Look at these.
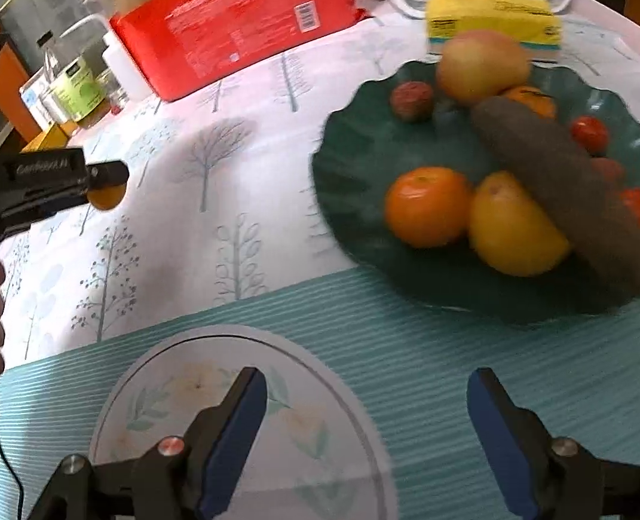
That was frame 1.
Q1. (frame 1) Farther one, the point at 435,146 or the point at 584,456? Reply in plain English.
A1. Of the point at 435,146 and the point at 584,456, the camera is farther from the point at 435,146.

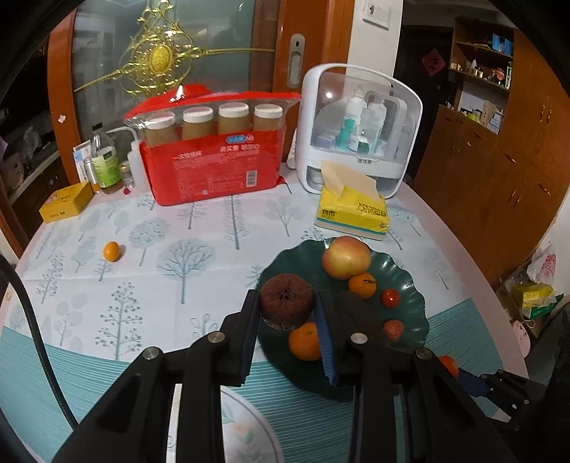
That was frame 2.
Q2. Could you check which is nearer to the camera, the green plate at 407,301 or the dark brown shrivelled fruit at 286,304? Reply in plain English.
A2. In this photo, of the green plate at 407,301 and the dark brown shrivelled fruit at 286,304, the one closer to the camera is the dark brown shrivelled fruit.

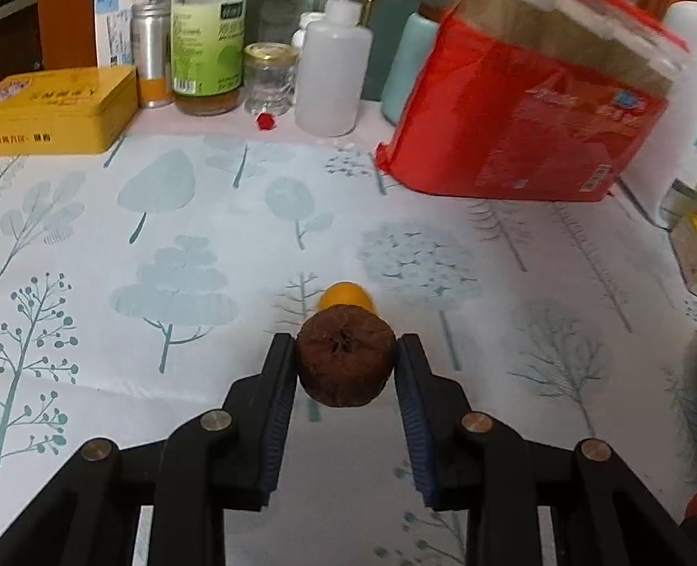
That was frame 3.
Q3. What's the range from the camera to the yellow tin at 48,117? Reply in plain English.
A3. The depth of the yellow tin at 48,117 is 10.1 in.

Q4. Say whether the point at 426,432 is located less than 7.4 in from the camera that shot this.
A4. Yes.

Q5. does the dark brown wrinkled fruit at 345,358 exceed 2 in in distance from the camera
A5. Yes.

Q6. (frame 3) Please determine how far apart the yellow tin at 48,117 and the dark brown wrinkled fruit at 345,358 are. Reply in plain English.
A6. A straight line from the yellow tin at 48,117 to the dark brown wrinkled fruit at 345,358 would be 13.4 in long.

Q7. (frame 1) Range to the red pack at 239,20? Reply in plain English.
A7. The depth of the red pack at 239,20 is 14.1 in.

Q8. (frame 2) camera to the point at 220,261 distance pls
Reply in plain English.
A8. The point at 220,261 sits 13.0 in from the camera.

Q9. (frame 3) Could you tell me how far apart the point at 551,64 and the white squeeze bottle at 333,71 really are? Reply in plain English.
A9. The Euclidean distance from the point at 551,64 to the white squeeze bottle at 333,71 measures 7.4 in.

